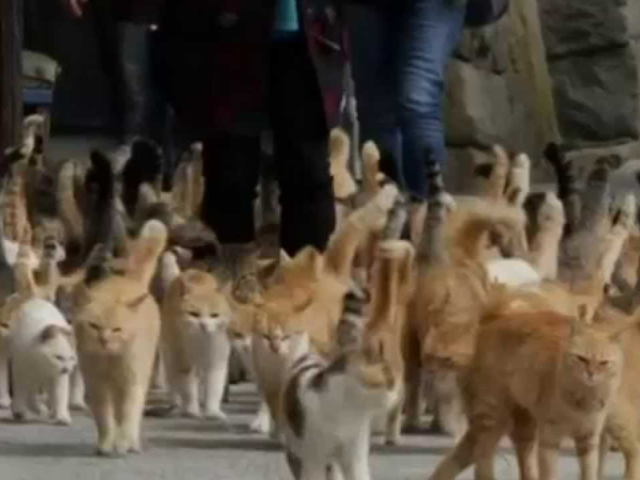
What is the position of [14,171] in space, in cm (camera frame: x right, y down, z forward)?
(-97, -22, 1200)

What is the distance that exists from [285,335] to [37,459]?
719 mm

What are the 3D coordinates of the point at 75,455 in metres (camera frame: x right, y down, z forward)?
(-0.61, 0.54, 9.41)

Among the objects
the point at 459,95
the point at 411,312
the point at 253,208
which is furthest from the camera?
the point at 459,95

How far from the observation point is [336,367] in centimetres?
796

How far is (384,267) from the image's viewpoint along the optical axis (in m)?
8.95

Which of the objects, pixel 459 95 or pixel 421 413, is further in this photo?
pixel 459 95

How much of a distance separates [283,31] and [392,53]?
1.13ft

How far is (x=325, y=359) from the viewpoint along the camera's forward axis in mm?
8445

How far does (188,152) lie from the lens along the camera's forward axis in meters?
15.3

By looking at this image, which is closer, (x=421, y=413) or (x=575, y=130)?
(x=421, y=413)

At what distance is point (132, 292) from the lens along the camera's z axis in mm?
9421

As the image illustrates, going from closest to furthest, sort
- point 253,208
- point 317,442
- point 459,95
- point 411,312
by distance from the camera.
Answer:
point 317,442 → point 411,312 → point 253,208 → point 459,95

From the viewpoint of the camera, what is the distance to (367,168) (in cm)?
1211

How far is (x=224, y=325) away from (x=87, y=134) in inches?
428

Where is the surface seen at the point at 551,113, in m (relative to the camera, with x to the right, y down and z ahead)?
(1.50, -0.82, 24.51)

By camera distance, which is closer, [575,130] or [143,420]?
[143,420]

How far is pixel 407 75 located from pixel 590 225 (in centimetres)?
87

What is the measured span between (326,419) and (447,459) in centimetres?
32

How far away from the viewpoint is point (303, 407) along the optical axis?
8029 millimetres

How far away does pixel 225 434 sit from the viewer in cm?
1001

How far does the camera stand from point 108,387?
364 inches

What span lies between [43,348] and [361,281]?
3.46 ft
